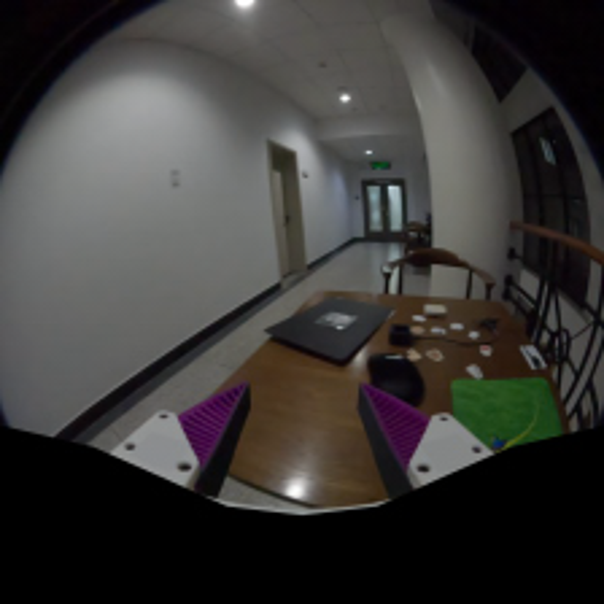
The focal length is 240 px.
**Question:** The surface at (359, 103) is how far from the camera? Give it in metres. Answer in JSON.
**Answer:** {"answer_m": 2.88}

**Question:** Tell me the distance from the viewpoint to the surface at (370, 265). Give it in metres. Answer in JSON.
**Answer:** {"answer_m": 4.21}

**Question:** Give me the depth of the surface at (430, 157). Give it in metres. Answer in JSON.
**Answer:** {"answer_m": 1.34}

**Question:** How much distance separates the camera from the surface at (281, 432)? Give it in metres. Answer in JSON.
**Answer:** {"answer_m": 0.30}

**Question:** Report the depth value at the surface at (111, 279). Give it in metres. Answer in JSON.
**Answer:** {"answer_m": 1.14}

